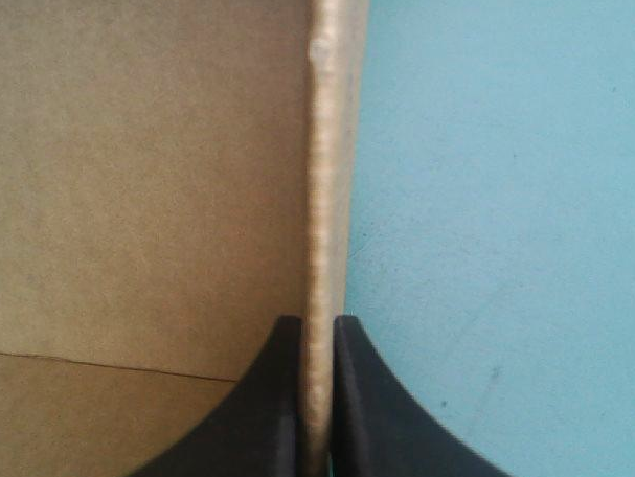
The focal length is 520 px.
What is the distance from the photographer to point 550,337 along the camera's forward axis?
33.9cm

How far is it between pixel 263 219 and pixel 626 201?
28.5cm

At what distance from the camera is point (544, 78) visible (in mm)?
369

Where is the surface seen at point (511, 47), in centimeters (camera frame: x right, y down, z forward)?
(14.0, -13.9, 37.4)

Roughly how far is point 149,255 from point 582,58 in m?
0.339

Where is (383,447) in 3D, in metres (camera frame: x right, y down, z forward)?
(0.009, 0.028, 0.072)

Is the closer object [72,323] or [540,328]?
[72,323]

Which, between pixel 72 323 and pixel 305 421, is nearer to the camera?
pixel 305 421

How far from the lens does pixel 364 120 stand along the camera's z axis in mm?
366

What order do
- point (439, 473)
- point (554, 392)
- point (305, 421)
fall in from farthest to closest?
point (554, 392) → point (305, 421) → point (439, 473)

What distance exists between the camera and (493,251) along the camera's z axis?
34.9 centimetres

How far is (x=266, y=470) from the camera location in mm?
64

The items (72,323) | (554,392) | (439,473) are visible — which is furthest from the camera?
(554,392)

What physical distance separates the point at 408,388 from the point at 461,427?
0.039m

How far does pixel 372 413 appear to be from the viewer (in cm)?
8.1

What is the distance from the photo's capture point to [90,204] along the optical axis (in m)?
0.188

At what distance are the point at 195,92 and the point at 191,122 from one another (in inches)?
0.40

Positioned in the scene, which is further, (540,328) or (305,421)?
(540,328)

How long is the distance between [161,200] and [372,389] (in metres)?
0.123

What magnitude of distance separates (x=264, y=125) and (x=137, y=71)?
1.82 inches

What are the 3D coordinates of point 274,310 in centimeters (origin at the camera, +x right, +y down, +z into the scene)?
(-1.6, 2.6, 19.1)

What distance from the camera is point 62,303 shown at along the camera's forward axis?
201mm

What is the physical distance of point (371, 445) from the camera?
0.236 ft
